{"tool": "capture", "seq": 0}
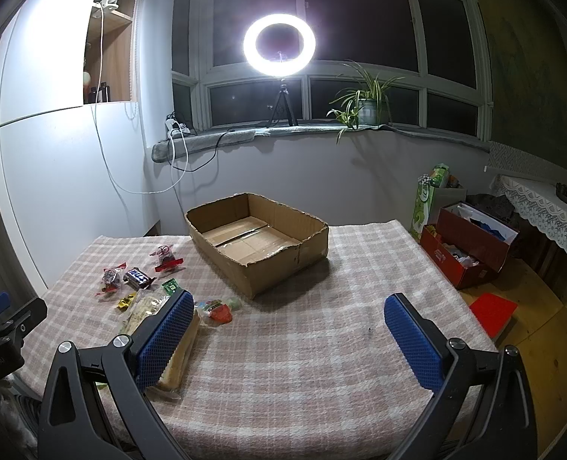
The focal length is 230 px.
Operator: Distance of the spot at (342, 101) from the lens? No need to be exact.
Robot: about 77 centimeters
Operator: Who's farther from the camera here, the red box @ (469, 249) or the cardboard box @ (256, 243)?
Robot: the red box
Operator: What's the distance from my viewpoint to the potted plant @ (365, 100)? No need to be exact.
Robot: about 66 centimeters
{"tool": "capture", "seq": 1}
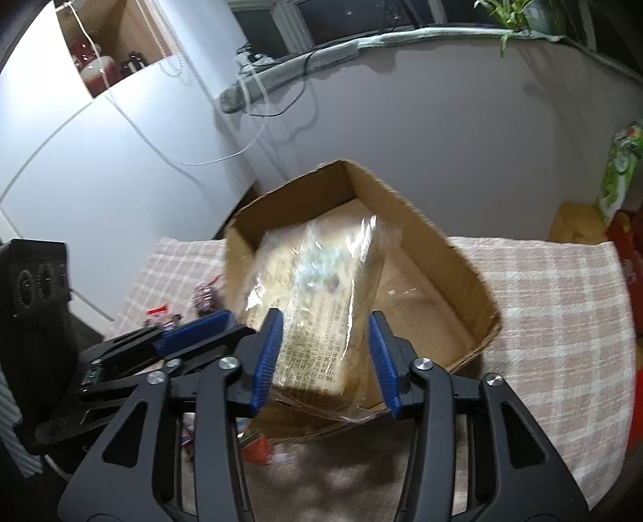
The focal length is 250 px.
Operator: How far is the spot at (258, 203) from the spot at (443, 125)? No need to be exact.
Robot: about 44 centimeters
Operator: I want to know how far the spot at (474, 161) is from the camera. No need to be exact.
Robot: about 48 centimeters
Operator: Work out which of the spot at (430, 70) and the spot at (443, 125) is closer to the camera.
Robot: the spot at (430, 70)
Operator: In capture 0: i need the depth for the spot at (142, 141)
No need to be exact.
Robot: about 73 centimeters
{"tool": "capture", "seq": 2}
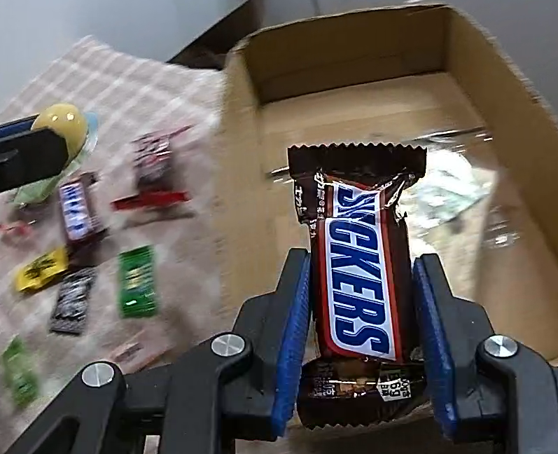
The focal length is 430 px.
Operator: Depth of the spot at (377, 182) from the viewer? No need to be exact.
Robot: about 13 centimeters
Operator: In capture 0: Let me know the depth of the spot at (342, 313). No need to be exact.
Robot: about 28 centimeters
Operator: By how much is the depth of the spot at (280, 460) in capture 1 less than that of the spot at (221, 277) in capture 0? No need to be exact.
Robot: 21 centimeters
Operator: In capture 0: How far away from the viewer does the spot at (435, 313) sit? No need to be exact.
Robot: about 25 centimeters
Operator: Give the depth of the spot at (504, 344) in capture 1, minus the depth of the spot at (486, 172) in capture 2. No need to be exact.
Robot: -6 centimeters
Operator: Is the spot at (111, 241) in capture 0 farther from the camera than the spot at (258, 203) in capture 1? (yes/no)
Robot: yes
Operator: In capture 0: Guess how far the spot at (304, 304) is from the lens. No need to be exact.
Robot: about 30 centimeters
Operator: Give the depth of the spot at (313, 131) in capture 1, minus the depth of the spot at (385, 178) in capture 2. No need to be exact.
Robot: 46 centimeters
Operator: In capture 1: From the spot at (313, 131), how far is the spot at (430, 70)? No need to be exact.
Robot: about 33 centimeters
